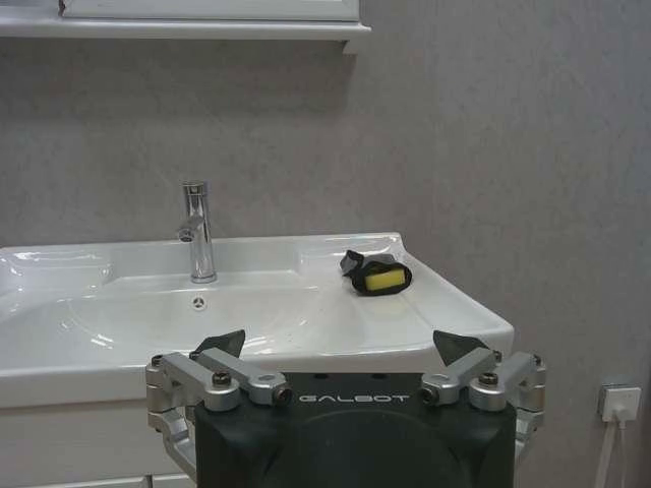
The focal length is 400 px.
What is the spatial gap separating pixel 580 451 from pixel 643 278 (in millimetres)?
474

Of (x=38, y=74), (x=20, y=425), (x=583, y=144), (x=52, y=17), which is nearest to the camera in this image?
(x=20, y=425)

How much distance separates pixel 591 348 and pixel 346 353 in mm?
858

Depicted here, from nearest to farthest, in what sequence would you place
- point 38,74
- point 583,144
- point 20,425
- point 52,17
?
point 20,425
point 52,17
point 38,74
point 583,144

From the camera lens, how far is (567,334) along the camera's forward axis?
948 millimetres

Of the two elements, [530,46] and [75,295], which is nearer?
[75,295]

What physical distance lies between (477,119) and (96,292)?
0.824m

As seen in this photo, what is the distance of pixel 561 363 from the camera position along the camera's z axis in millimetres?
963

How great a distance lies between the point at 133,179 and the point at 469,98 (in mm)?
702

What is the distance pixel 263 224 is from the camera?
831mm

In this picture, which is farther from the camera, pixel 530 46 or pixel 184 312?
pixel 530 46

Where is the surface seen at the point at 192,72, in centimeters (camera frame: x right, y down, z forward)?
(-24.4, -33.4, 75.8)

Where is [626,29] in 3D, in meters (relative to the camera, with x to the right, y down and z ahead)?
(0.635, -0.451, 0.821)

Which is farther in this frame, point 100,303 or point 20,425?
point 100,303

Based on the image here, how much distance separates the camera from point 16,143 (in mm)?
753

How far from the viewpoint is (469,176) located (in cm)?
85.3

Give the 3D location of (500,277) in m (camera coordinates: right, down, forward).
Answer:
(0.413, 0.069, 0.906)

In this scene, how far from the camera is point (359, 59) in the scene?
2.573 feet

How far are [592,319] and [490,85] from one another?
1.984 ft

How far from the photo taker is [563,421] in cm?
99.6

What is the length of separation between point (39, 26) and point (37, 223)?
0.362 metres

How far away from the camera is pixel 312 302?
0.705 meters

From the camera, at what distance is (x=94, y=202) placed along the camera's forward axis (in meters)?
0.787
